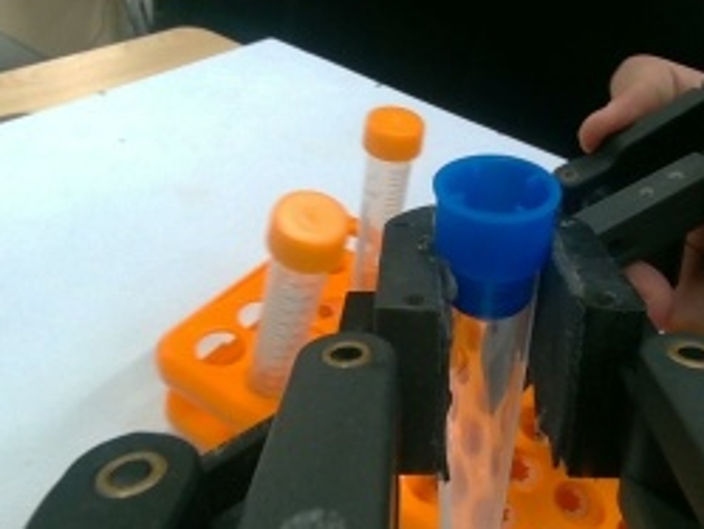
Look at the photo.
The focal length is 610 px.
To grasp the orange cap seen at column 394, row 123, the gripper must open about 1.9 cm.
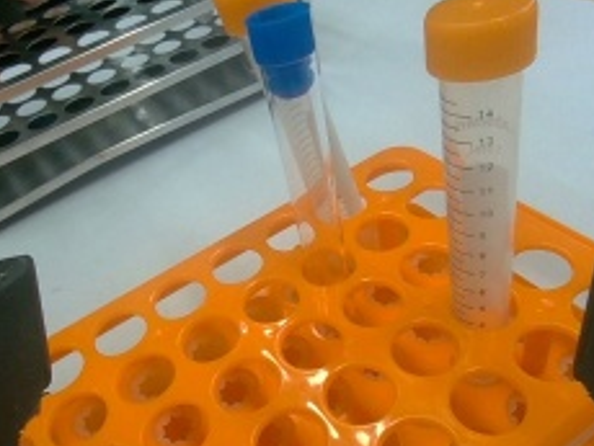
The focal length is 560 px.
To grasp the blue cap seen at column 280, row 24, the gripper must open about 1.4 cm.
